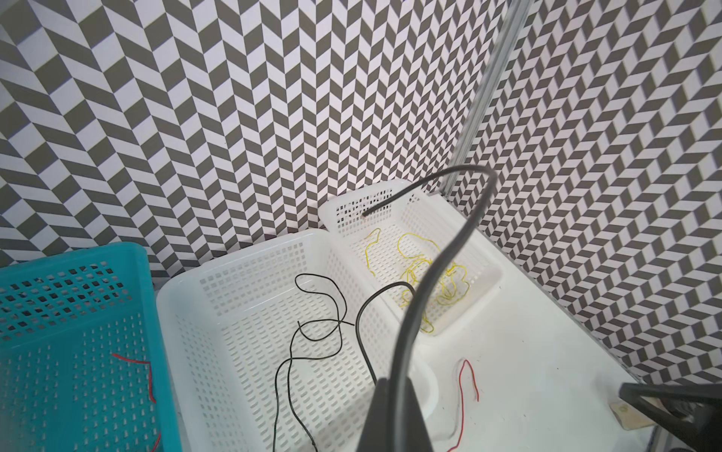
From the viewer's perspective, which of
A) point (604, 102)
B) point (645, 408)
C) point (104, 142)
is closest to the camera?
point (645, 408)

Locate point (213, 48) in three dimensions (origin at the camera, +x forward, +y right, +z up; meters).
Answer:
(0.331, -0.227, 0.240)

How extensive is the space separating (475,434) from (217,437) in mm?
365

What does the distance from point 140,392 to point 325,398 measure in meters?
0.264

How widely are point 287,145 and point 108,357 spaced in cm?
41.7

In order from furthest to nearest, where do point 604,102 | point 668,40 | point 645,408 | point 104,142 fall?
1. point 604,102
2. point 668,40
3. point 104,142
4. point 645,408

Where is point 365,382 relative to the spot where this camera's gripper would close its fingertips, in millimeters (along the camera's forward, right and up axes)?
(334, -35, -166)

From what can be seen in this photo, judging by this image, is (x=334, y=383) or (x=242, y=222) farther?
(x=242, y=222)

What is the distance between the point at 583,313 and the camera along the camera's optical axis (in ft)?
2.106

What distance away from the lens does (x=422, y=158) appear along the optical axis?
723 millimetres

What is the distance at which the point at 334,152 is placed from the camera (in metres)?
0.536

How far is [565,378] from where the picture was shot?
496 mm

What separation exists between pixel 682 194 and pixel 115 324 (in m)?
1.008

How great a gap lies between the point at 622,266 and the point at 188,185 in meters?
0.858

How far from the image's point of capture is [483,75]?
0.655 m

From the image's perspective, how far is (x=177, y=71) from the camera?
323mm

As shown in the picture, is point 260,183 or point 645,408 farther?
point 260,183

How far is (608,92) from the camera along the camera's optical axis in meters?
0.493

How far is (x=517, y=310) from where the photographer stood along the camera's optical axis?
1.934ft

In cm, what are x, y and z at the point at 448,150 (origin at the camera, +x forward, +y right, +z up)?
(76.9, 18.8, 26.5)

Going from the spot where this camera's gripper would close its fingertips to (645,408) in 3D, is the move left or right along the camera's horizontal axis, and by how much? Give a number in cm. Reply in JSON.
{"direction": "right", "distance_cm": 26.4}

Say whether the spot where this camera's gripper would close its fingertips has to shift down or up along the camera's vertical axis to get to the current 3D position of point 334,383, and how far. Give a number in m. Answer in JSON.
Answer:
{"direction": "down", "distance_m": 0.164}

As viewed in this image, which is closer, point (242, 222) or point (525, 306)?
point (242, 222)

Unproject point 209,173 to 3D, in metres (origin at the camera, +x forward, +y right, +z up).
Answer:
(0.416, -0.293, 0.109)

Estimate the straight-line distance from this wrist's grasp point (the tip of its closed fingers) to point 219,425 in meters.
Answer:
0.319

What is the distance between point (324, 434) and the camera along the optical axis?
14.69 inches

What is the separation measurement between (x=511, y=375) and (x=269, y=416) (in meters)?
0.424
